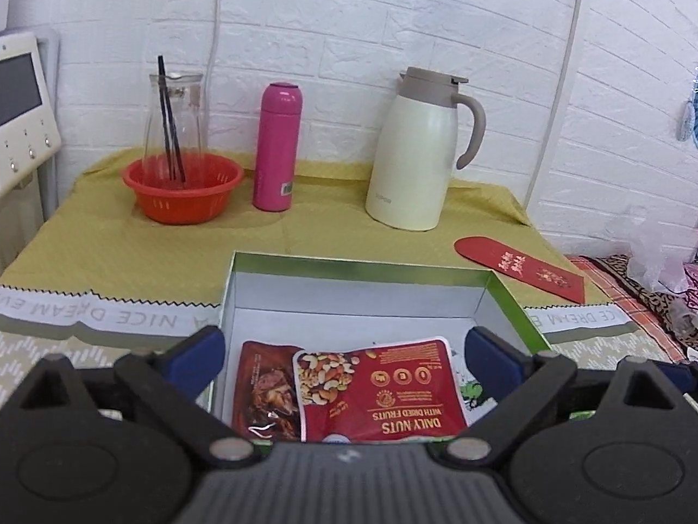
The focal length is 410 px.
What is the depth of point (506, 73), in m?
0.702
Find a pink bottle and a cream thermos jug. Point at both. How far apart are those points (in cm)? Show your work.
Pink bottle: pixel (278, 146), depth ≈ 60.0 cm
Cream thermos jug: pixel (421, 151), depth ≈ 61.8 cm
Offset across the image ≈ 22.0 cm
Depth offset = 61.8 − 60.0 = 1.8 cm
Total distance = √(offset across the image² + depth offset²) = √(22.0² + 1.8²) = 22.1 cm
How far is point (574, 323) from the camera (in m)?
0.484
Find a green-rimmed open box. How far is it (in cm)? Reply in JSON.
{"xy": [362, 264], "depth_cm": 40.3}
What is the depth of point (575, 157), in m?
0.815
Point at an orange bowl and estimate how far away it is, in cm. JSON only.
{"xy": [182, 196], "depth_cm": 49.8}
